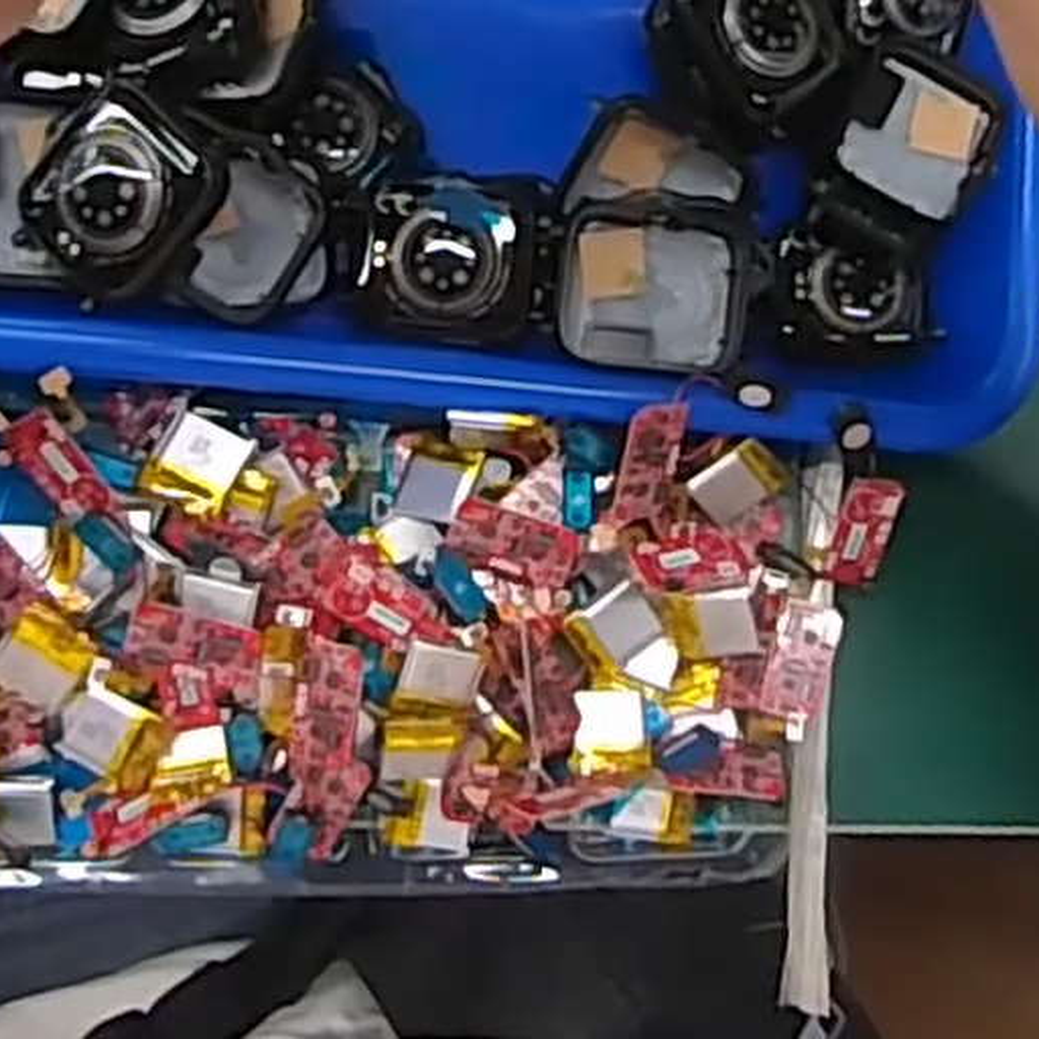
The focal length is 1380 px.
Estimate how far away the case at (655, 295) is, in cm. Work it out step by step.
Edge pixels: (558, 279), (752, 279)
Real size ≈ 4.4 cm
Apparent size = 752 - 558 = 194 px
Depth = focal length × real size / apparent size = 1380 × 4.4 / 194 = 31.3 cm
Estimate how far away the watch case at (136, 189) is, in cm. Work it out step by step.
Edge pixels: (50, 256), (185, 121)
Real size ≈ 4.1 cm
Apparent size = √((185 - 50)² + (256 - 121)²) = 191 px
Depth = focal length × real size / apparent size = 1380 × 4.1 / 191 = 29.6 cm
